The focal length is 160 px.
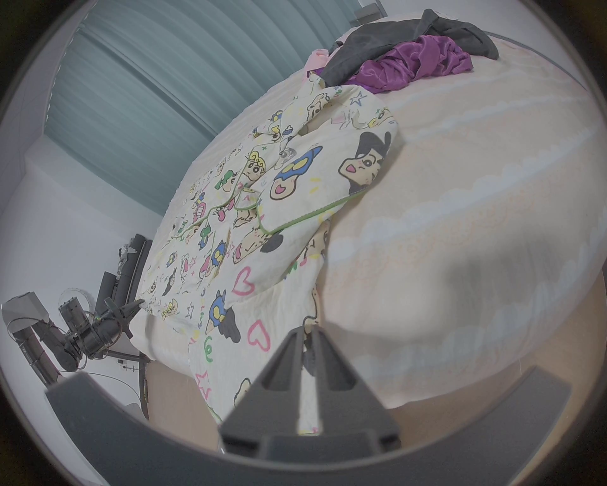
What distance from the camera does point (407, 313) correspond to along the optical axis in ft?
0.243

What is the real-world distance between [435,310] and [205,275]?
0.233 m

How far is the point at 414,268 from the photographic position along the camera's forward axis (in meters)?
0.081

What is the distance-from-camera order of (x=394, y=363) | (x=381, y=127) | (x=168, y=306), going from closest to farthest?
1. (x=394, y=363)
2. (x=381, y=127)
3. (x=168, y=306)

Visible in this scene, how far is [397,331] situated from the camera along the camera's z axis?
73 millimetres

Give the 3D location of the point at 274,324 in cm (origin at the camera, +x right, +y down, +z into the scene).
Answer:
(-2.0, 5.6, 10.6)

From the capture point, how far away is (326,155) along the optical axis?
0.118m

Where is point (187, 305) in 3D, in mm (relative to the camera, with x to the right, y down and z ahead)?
(-159, 86, 189)

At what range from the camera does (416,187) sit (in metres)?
0.098

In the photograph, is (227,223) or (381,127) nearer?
(381,127)

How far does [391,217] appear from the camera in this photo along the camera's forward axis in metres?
0.101

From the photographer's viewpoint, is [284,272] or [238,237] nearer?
[284,272]

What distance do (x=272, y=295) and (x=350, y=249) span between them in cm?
6.3

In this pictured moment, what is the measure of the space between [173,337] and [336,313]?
273 mm

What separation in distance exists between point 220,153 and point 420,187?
64.9 centimetres

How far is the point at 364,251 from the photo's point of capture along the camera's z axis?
10.2 centimetres

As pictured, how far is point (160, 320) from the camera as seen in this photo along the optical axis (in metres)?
0.243

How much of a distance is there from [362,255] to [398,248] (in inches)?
0.90

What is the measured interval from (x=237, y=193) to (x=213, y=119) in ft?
5.181

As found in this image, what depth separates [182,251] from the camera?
0.956 ft

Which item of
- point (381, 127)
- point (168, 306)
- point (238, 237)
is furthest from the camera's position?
point (168, 306)

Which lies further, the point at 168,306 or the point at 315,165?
the point at 168,306

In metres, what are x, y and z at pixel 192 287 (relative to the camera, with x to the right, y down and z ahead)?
(-0.158, 0.062, 0.203)
